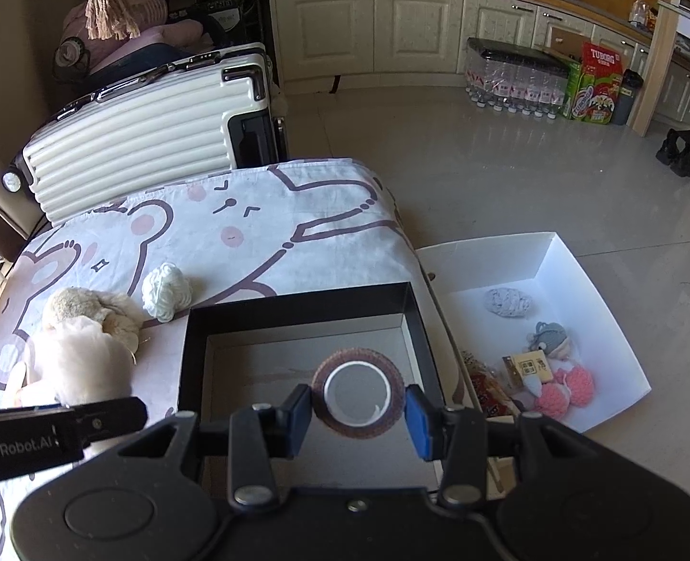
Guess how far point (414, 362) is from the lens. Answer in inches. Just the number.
12.2
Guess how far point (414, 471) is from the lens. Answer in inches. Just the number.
9.9
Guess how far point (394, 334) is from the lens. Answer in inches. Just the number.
13.3
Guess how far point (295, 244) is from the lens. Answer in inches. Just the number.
17.1
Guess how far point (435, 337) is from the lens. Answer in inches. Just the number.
13.1
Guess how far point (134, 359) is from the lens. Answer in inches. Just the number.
12.6
